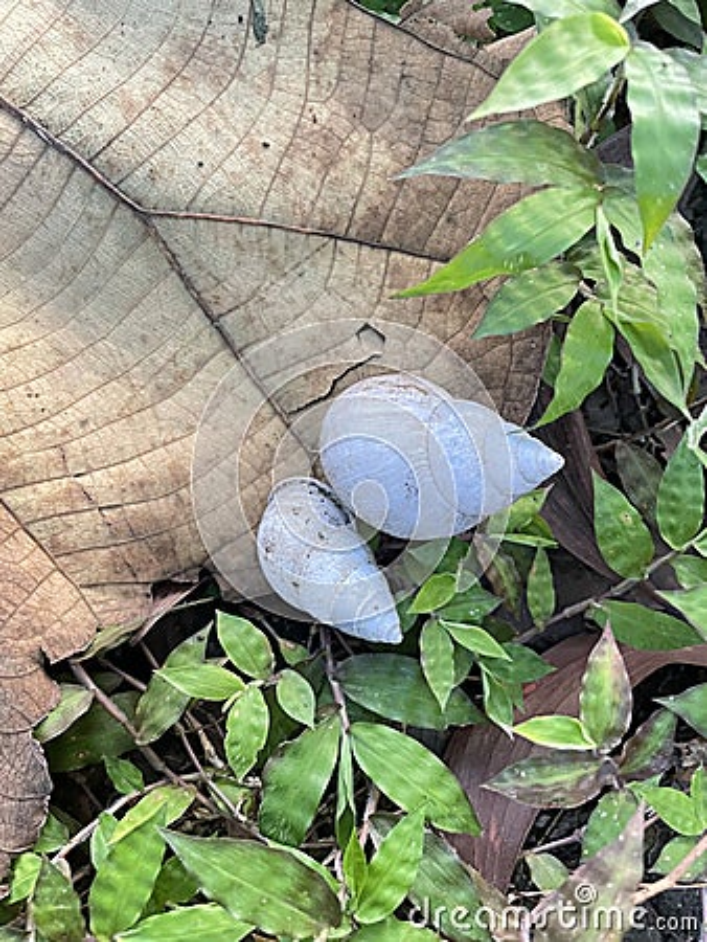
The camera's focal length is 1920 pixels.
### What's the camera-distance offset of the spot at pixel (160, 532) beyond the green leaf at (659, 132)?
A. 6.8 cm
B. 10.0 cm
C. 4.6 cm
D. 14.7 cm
B

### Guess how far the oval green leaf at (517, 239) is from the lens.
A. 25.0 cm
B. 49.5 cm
B

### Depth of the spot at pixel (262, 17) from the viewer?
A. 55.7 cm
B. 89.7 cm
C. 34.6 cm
A

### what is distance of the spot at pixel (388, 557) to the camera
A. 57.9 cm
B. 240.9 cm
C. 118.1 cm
A

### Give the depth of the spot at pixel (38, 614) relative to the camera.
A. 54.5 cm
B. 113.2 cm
A

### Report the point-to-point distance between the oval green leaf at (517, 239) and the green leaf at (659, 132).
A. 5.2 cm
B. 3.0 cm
A

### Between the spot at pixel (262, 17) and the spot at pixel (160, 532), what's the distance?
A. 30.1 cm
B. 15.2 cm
B

